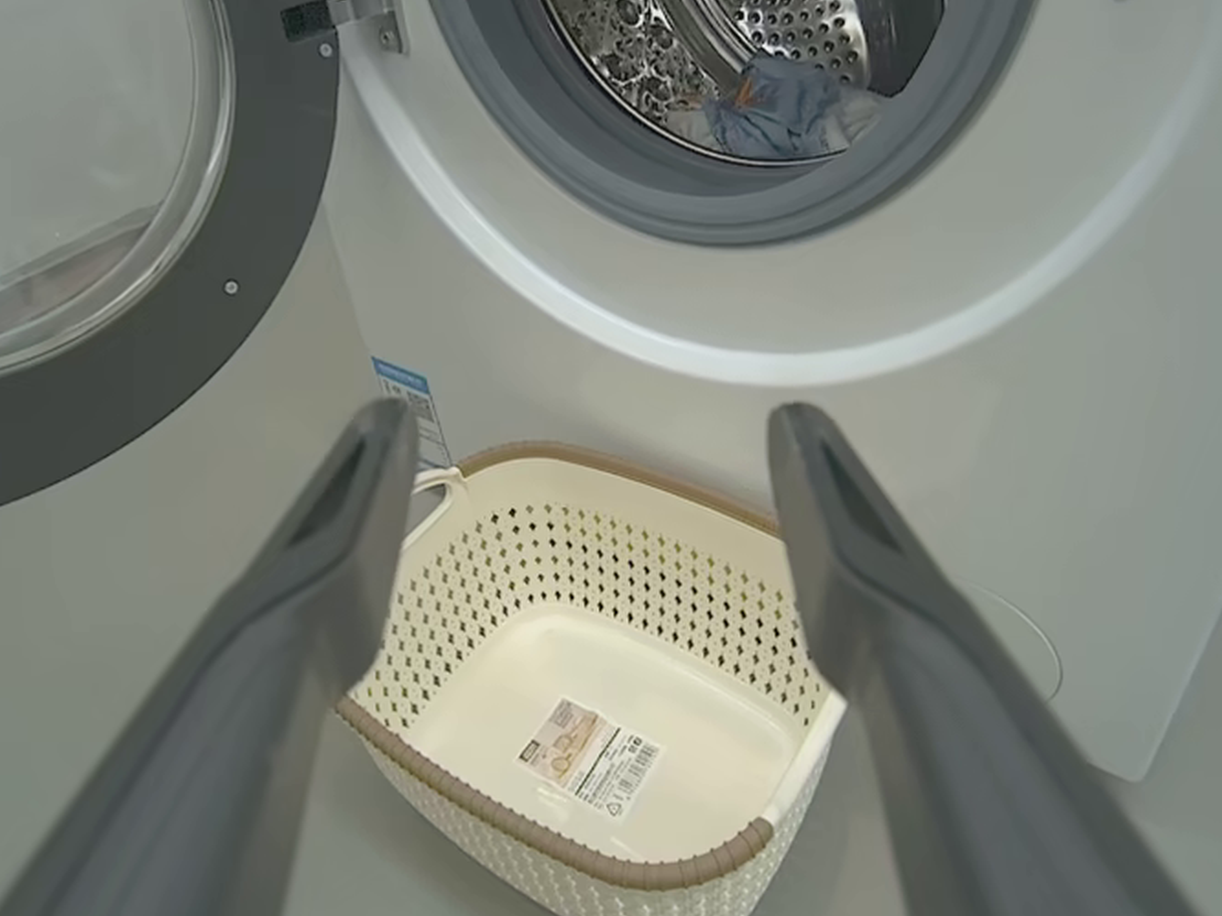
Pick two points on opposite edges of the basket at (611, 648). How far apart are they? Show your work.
Actual size ~ 25.3 cm
Edges: (521, 891), (673, 484)
Apparent size = sqrt((673 - 521)**2 + (891 - 484)**2) = 434 px
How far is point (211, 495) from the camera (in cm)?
87.6
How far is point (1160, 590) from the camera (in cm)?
44.0
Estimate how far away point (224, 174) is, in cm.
49.4
